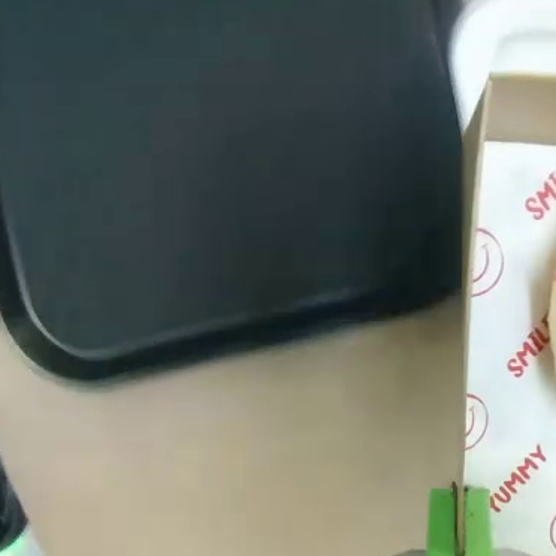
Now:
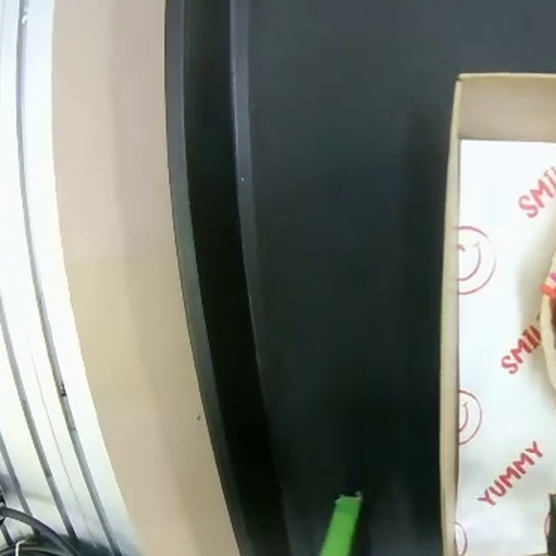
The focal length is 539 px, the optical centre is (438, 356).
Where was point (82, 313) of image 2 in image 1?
out of view
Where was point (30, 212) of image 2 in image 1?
out of view
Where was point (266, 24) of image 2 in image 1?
out of view
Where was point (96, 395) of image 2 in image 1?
out of view
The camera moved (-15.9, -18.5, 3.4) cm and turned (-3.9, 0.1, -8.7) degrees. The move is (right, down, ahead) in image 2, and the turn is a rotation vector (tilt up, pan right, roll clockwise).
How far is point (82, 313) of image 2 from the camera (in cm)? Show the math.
Same point in image 1: out of view, so can't triangulate
Depth by eye ≈ 12.7 cm
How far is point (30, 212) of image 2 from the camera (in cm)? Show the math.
Same point in image 1: out of view, so can't triangulate
Depth by eye ≈ 23.0 cm
